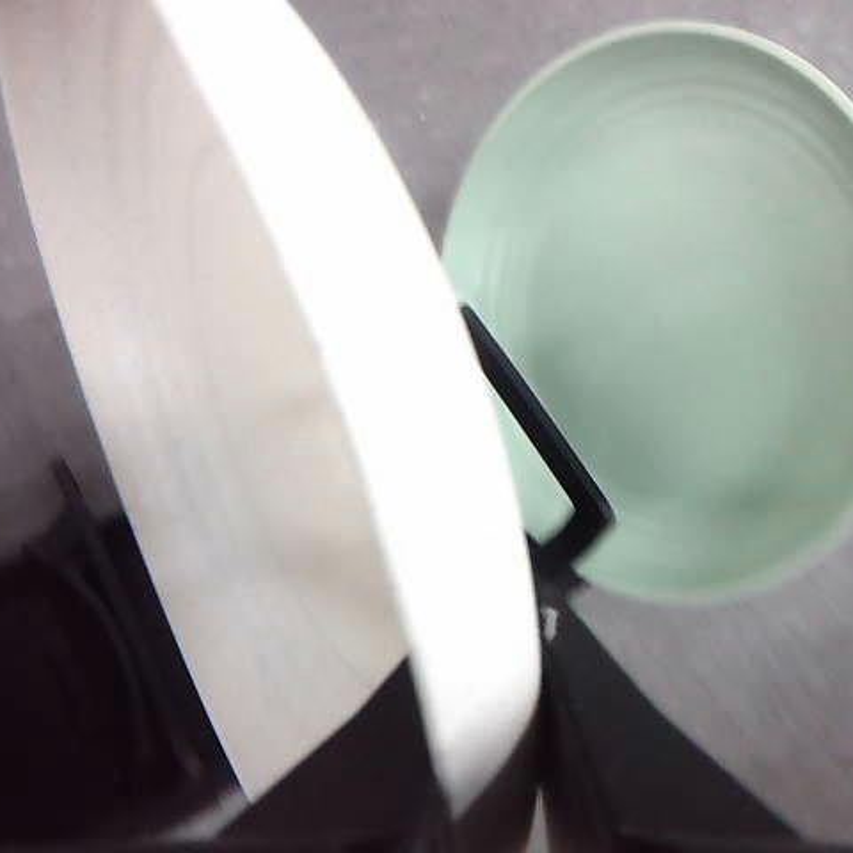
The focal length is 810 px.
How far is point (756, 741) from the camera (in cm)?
33.0
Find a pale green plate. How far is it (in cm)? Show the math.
Location: (683, 239)
Edge pixels: (594, 41), (820, 557)
Apparent size = √((820 - 594)² + (557 - 41)²) = 563 px
Physical size ≈ 18.9 cm
Distance from the camera = focal length × physical size / apparent size = 810 × 18.9 / 563 = 27.2 cm
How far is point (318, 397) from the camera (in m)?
0.135
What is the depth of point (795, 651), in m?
0.352
